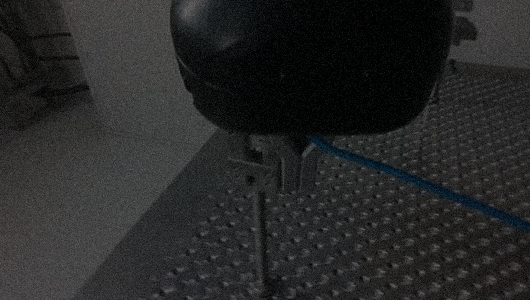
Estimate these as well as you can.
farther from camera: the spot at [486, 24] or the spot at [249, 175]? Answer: The spot at [486, 24], by depth.
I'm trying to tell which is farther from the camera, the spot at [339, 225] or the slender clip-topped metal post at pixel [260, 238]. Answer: It's the spot at [339, 225].
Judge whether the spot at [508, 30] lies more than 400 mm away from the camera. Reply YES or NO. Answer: YES
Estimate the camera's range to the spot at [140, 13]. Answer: Looks like 1362 mm.
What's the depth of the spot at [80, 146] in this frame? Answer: About 1711 mm from the camera.
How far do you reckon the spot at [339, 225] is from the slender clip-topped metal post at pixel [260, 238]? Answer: Around 114 mm.
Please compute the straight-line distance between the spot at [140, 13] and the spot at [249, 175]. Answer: roughly 1334 mm
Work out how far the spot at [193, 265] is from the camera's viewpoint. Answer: Roughly 310 mm from the viewpoint.
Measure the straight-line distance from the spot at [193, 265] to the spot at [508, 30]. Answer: They're about 1011 mm apart.
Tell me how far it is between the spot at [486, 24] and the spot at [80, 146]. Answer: The distance is about 1606 mm.
